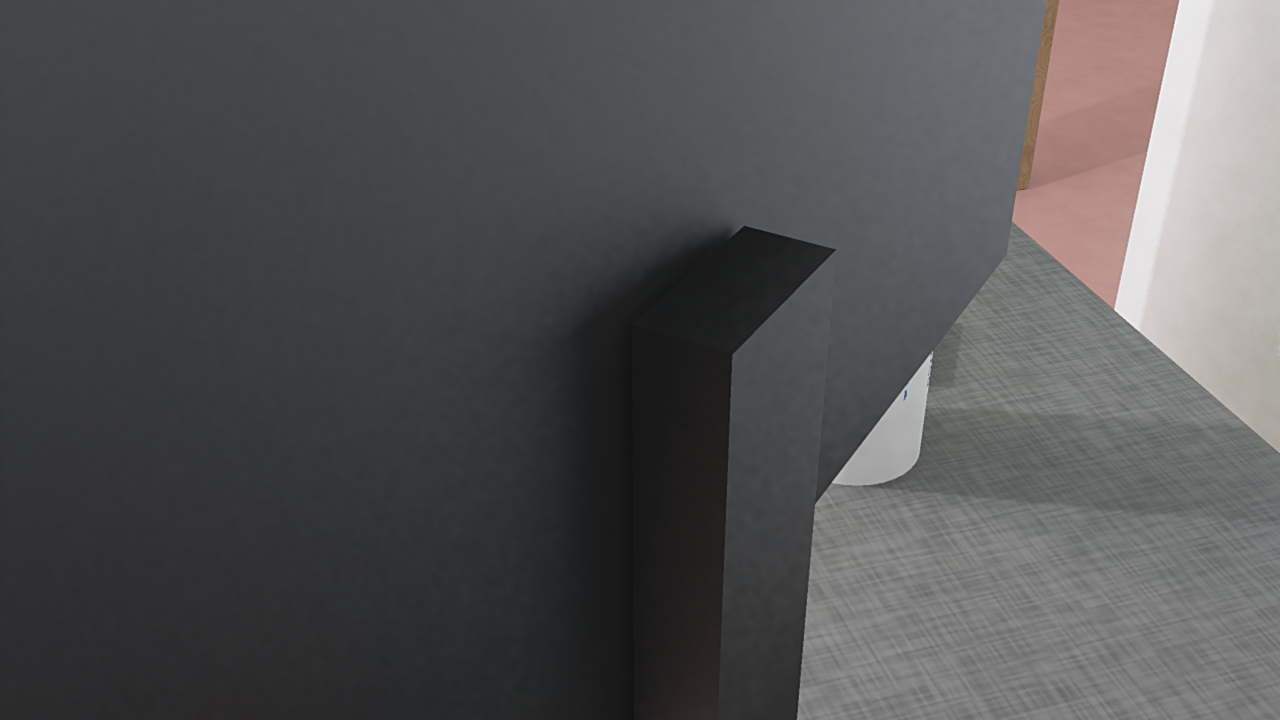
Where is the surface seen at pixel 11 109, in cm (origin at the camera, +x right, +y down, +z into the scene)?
(-7.1, -2.8, 15.8)

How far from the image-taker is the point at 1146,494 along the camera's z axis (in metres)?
0.707

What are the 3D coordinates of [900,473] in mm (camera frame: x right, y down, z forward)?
(134, 59, 720)

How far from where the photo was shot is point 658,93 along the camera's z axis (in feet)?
0.961

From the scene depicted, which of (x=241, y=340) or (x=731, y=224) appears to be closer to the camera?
(x=241, y=340)

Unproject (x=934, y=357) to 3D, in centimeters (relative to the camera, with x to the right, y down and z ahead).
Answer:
(17.2, -0.1, 81.6)

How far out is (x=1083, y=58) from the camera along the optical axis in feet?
9.873

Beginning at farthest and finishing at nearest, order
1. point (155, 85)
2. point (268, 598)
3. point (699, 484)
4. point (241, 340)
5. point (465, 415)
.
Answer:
point (699, 484) → point (465, 415) → point (268, 598) → point (241, 340) → point (155, 85)

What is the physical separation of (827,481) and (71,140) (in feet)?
1.127

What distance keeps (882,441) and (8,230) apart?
1.888ft

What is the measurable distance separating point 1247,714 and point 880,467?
8.09 inches

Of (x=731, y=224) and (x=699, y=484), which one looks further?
(x=731, y=224)

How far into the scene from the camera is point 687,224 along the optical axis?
1.060 ft

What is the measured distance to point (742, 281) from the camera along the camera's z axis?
32.5 cm

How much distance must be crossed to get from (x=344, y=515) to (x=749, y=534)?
130 millimetres

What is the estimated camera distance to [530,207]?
0.261 meters

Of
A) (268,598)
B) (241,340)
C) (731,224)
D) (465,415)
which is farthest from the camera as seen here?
(731,224)

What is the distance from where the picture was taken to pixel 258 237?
0.654ft

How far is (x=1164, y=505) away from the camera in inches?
27.55

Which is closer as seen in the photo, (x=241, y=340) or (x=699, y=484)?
(x=241, y=340)

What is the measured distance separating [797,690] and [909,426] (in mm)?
310

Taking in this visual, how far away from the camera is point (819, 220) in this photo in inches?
15.71
